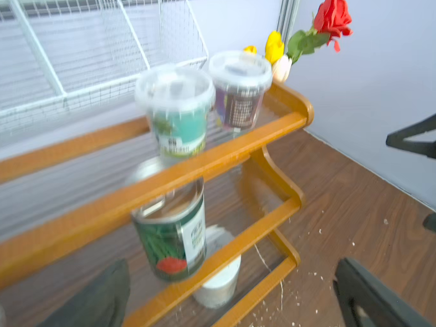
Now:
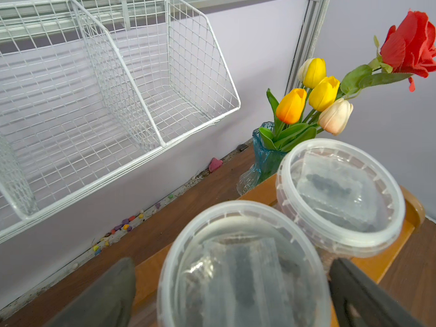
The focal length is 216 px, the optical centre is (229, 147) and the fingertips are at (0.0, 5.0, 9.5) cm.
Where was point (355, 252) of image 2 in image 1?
[238, 89]
